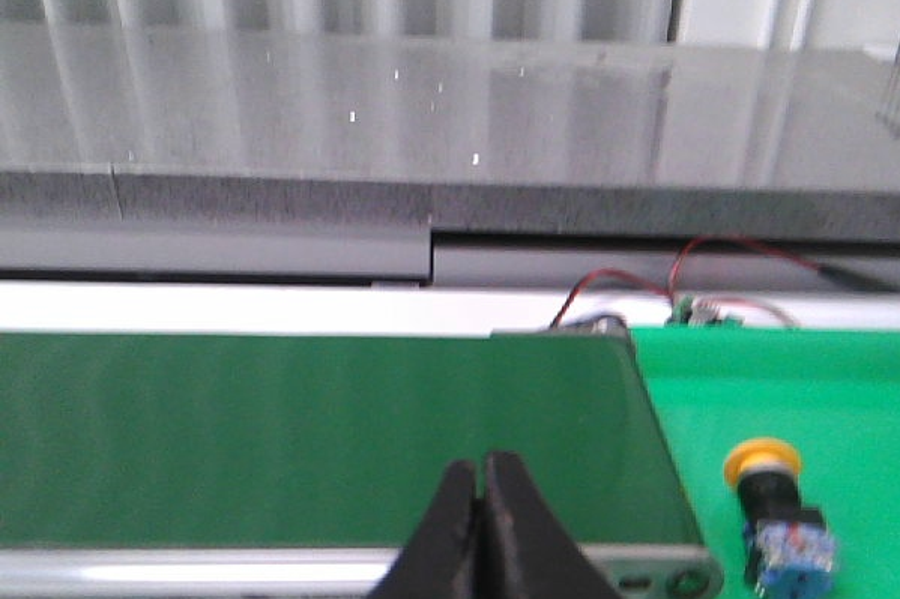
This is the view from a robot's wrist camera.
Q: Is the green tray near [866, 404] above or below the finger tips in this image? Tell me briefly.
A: In the image, the green tray near [866, 404] is above the finger tips.
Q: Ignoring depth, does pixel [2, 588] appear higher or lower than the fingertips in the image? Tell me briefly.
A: In the image, pixel [2, 588] appears lower than the fingertips.
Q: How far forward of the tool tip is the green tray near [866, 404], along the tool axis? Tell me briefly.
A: Close to 327mm.
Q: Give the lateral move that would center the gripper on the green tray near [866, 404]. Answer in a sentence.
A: My estimate is 242mm to the right.
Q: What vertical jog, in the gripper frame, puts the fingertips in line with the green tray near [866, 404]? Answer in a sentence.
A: It's 150mm down.
